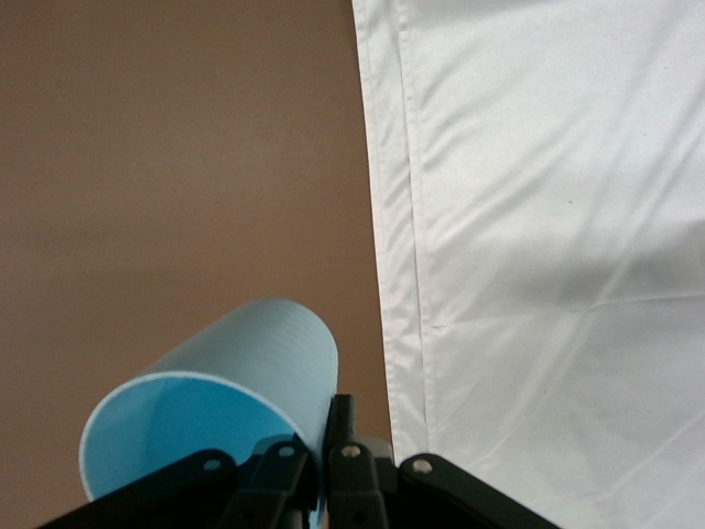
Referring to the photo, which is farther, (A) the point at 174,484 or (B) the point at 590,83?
(B) the point at 590,83

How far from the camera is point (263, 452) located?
0.411ft

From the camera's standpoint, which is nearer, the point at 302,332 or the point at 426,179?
the point at 302,332

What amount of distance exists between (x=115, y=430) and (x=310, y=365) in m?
0.065

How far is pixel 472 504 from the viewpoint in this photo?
9.5 cm

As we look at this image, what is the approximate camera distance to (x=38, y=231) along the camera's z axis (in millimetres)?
500

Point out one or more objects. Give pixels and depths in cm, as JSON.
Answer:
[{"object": "cup", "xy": [237, 369], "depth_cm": 11.8}]

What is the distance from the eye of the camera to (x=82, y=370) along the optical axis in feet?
1.760

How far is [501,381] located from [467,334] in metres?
0.069

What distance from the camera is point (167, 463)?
0.155 metres

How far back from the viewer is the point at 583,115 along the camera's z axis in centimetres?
41.1

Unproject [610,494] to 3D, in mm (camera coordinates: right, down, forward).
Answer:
(301, 266, 500)

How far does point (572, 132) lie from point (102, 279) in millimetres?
541

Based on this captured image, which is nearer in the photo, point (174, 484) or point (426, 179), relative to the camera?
point (174, 484)

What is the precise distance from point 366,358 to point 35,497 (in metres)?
0.513

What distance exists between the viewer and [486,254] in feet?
1.481

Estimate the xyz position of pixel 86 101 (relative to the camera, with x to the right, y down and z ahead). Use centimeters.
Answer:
(-29.3, -18.2, 45.9)

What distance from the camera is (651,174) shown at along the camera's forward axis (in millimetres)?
417
